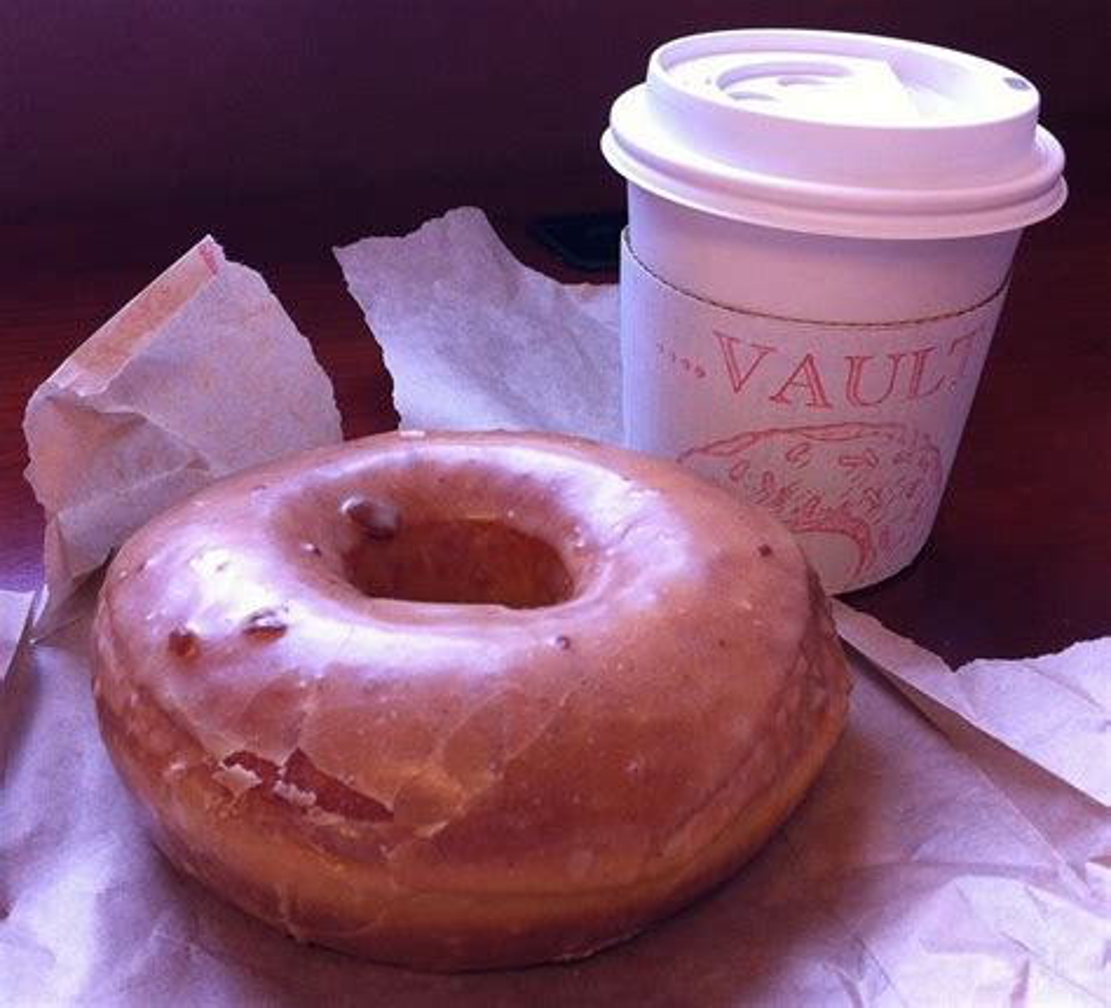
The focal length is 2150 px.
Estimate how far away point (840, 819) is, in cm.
40.0
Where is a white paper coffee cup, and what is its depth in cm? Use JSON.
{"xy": [819, 270], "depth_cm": 41.4}
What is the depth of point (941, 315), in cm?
42.2
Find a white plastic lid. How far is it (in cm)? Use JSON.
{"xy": [837, 134], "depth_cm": 40.0}
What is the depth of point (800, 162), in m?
0.405
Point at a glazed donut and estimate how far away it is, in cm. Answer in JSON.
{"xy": [467, 695], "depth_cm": 36.2}
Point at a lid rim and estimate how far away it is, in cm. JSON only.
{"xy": [842, 212], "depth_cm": 40.1}
